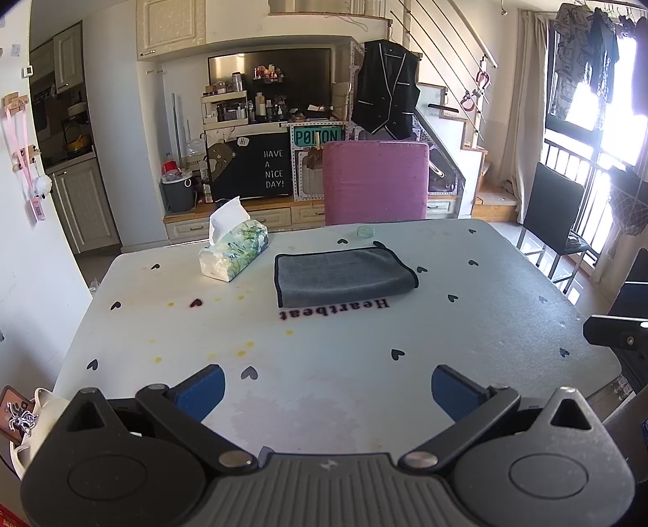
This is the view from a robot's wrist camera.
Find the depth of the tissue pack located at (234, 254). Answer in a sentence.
The depth of the tissue pack located at (234, 254) is 27.2in.

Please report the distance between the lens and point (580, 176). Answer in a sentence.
Point (580, 176) is at a depth of 81.0in.

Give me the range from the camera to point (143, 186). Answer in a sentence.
The distance between the lens and point (143, 186) is 79.3in.

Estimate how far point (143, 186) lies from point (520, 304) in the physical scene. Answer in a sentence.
Point (143, 186) lies at a distance from point (520, 304) of about 93.5in.

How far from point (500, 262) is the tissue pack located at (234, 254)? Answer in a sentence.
In the real scene, the tissue pack located at (234, 254) and point (500, 262) are separated by 27.5in, point to point.

